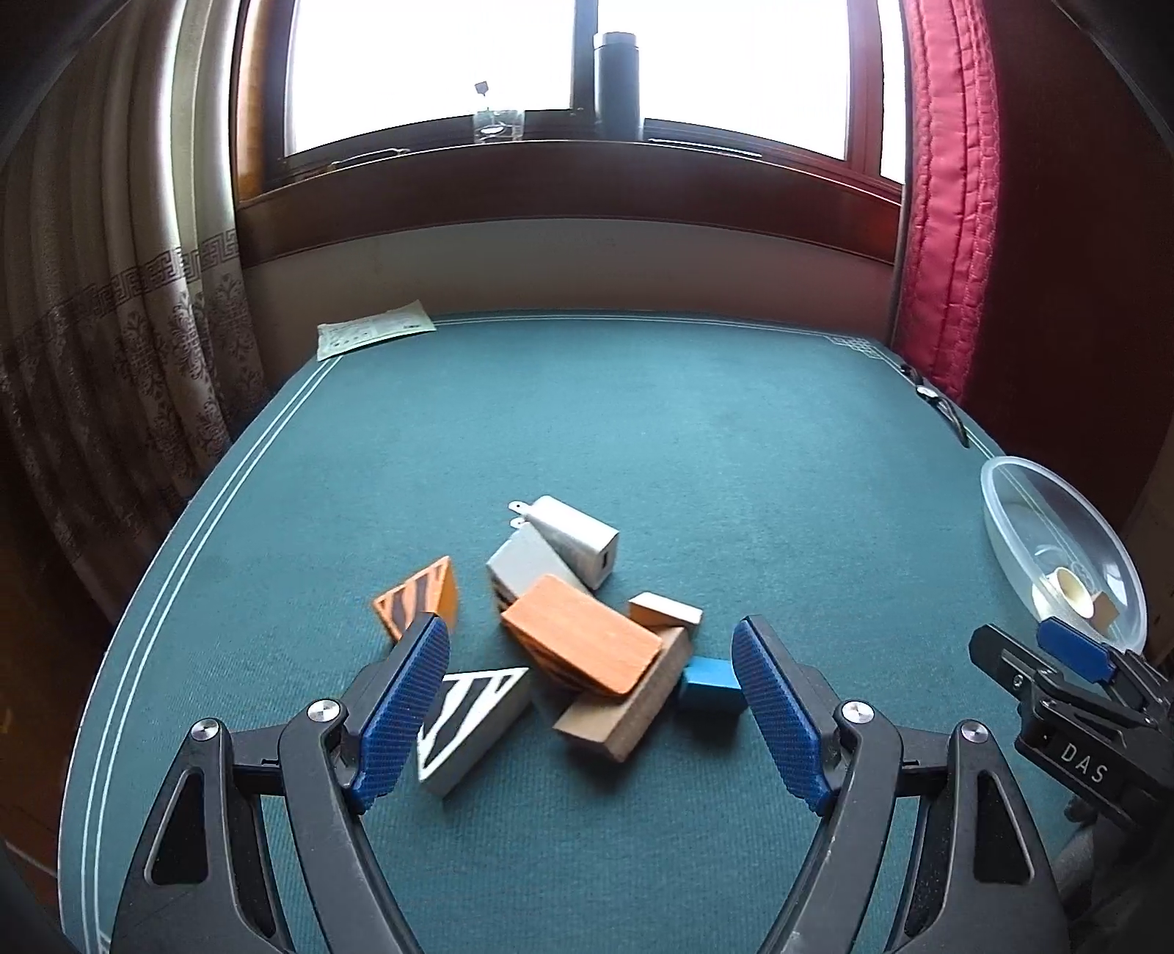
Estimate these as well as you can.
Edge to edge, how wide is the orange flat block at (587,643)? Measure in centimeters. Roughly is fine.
About 3 centimeters.

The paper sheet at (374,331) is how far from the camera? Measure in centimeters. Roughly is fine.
About 48 centimeters.

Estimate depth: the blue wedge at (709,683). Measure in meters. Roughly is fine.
About 0.15 meters.

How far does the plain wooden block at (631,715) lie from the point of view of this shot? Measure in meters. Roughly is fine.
About 0.15 meters.

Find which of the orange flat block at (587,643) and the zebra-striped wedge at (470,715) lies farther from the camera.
The orange flat block.

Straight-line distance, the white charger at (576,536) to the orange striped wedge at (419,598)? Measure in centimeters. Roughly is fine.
About 8 centimeters.

